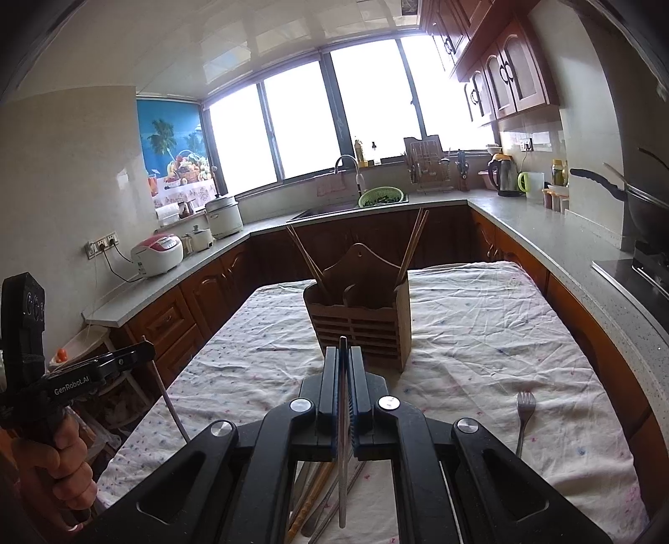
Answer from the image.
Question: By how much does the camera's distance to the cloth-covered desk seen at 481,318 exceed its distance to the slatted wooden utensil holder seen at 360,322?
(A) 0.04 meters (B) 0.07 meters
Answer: (B) 0.07 meters

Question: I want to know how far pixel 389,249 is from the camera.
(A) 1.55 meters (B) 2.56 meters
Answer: (A) 1.55 meters

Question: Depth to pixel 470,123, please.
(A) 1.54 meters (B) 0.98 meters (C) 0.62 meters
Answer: (A) 1.54 meters

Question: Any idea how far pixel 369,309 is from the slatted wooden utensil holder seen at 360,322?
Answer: 0.03 meters

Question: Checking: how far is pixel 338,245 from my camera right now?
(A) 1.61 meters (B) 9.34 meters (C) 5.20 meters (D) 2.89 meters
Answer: (A) 1.61 meters

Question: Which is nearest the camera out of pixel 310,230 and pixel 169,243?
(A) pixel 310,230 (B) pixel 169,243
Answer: (B) pixel 169,243

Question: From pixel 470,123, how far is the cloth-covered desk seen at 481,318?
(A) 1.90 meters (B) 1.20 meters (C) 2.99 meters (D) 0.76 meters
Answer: (A) 1.90 meters

